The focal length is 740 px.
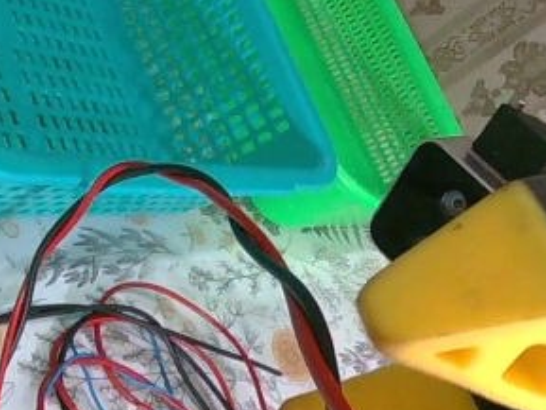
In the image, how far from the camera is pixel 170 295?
44.0cm

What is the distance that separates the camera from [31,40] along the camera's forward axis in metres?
0.47

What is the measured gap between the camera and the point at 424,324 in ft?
0.37

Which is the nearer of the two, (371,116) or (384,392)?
(384,392)

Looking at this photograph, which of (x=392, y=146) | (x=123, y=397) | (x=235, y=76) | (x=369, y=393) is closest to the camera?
(x=369, y=393)

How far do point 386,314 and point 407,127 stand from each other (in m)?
0.61

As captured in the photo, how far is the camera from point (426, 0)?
87.6 centimetres

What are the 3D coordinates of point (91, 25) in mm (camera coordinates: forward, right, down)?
(527, -123, -122)

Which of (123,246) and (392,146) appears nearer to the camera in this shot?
(123,246)

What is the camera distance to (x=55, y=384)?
14.36 inches

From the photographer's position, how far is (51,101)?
0.46m

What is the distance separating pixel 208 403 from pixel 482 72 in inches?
21.99

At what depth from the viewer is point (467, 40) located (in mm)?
845

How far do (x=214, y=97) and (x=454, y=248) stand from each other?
391 millimetres

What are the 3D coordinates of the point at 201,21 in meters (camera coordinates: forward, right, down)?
(0.510, -0.047, -0.123)

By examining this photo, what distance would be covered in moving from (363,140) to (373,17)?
12.3 centimetres

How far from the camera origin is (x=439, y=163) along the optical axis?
213mm

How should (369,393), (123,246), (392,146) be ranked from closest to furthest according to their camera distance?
(369,393) → (123,246) → (392,146)

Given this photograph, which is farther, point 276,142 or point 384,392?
point 276,142

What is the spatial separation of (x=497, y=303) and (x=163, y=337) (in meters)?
0.33

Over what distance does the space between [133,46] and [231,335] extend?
217 millimetres

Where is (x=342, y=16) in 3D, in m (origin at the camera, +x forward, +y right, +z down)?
(0.752, 0.072, -0.191)

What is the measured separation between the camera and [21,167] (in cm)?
28.0
